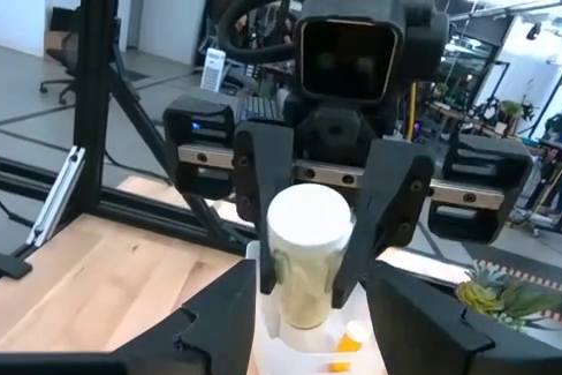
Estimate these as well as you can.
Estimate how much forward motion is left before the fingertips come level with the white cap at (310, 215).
Looks like 1.8 centimeters.
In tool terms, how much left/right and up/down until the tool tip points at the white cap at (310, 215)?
0.1 centimeters left and 1.1 centimeters up, roughly.
